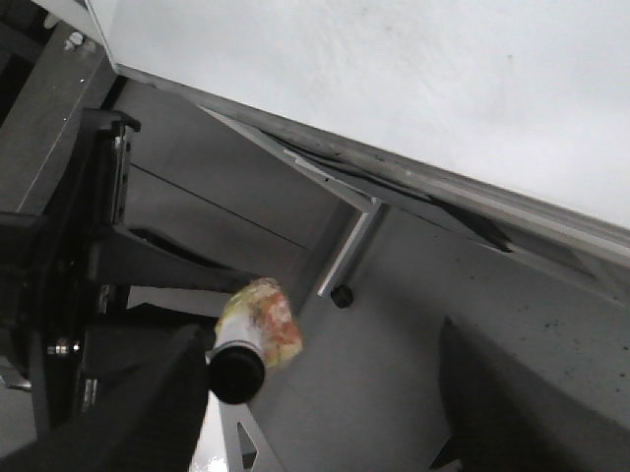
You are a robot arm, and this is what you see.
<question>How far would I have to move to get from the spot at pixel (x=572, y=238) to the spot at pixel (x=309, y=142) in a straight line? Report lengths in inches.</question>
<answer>~8.5 inches</answer>
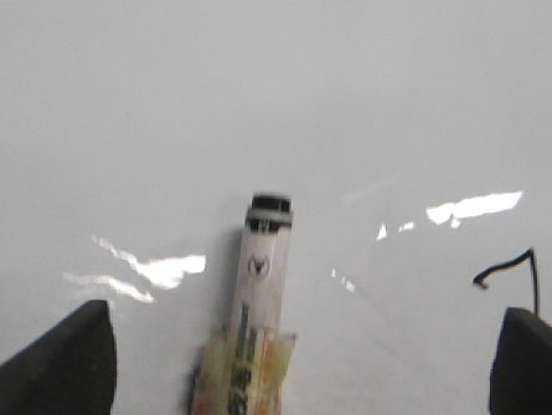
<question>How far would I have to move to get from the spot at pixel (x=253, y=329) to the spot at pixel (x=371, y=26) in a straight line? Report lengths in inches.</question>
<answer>~4.8 inches</answer>
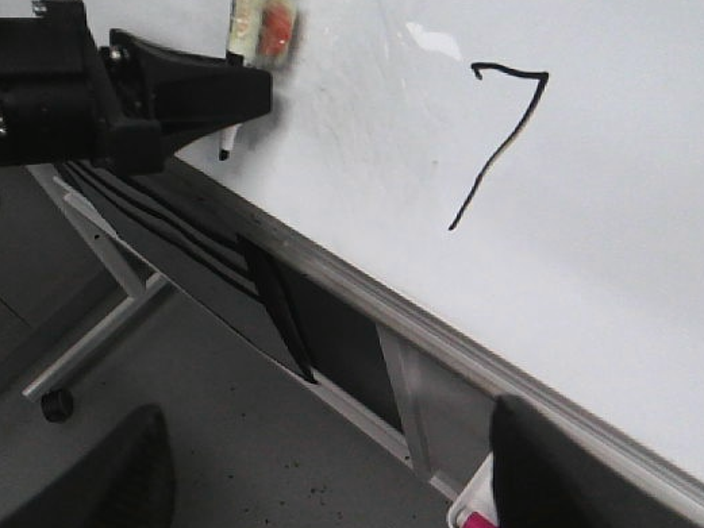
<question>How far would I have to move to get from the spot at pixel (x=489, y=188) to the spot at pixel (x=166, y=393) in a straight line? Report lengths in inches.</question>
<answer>~46.5 inches</answer>
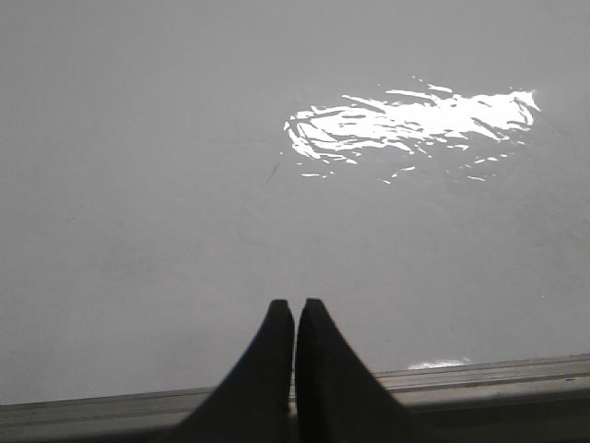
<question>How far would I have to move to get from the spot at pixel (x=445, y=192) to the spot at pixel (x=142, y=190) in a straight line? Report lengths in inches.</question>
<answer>~7.5 inches</answer>
